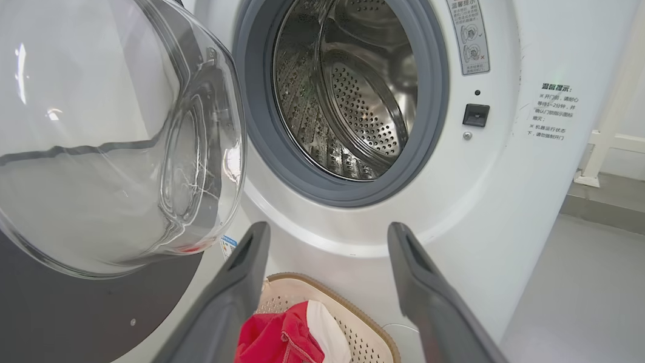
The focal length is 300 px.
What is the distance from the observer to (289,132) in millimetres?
555

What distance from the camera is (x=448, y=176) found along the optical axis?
0.345 m

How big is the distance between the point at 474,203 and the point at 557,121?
11.0 cm

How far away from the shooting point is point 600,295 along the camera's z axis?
25.72 inches

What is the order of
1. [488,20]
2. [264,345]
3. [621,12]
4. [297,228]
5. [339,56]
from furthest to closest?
1. [339,56]
2. [297,228]
3. [264,345]
4. [488,20]
5. [621,12]

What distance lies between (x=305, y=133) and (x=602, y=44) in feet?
1.765

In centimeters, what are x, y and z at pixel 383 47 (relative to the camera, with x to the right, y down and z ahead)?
(13.3, -29.4, 65.3)

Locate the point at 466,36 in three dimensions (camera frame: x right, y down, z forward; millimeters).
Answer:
(135, -136, 278)

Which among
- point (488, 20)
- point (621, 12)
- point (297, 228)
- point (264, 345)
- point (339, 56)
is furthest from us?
point (339, 56)

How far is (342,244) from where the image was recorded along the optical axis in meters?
0.482

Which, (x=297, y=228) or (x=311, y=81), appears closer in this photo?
(x=297, y=228)

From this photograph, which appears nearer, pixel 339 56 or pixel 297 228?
pixel 297 228

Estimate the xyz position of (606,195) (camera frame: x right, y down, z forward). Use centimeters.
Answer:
(86.0, 4.1, 88.4)

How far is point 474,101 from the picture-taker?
29.9 centimetres

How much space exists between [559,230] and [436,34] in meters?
0.863

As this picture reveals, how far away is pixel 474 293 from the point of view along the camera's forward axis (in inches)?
14.33

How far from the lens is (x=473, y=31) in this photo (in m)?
0.273

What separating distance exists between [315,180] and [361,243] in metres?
0.127

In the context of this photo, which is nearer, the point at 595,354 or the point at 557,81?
the point at 557,81

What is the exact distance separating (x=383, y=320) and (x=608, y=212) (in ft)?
2.796

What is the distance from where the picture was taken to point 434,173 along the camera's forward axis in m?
0.354

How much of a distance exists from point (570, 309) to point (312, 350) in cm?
59.5

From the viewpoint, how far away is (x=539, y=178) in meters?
0.277
